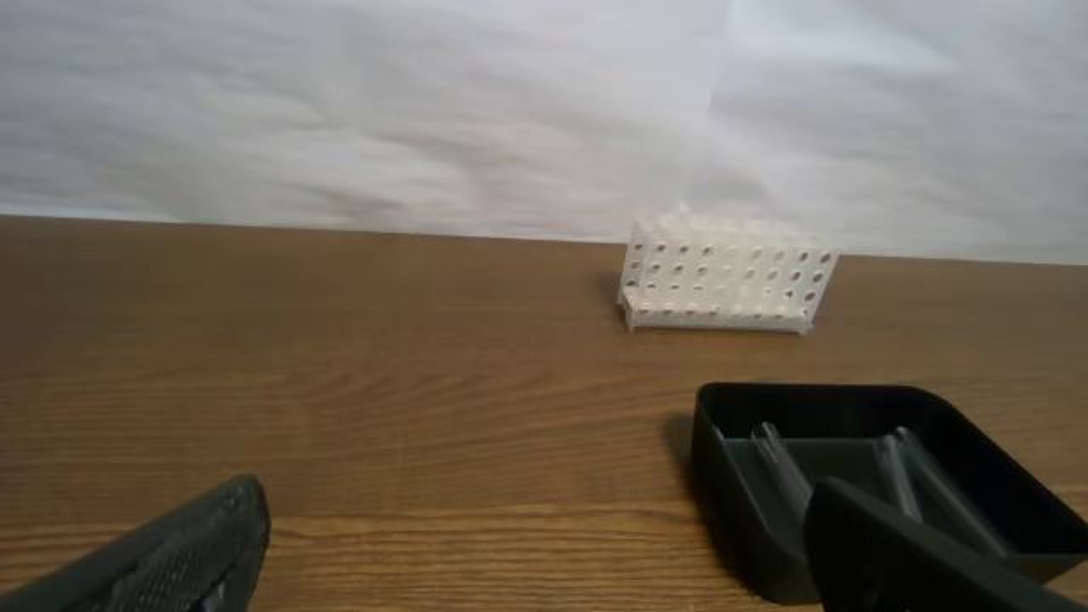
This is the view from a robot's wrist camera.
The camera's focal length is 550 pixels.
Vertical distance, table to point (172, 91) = 135 mm.
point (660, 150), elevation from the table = 114 mm.
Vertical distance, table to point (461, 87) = 162 mm.
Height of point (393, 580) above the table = 0 mm.
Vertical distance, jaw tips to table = 179 mm.
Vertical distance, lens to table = 258 mm.
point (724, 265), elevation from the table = 66 mm.
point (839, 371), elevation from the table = 0 mm.
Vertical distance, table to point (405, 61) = 181 mm.
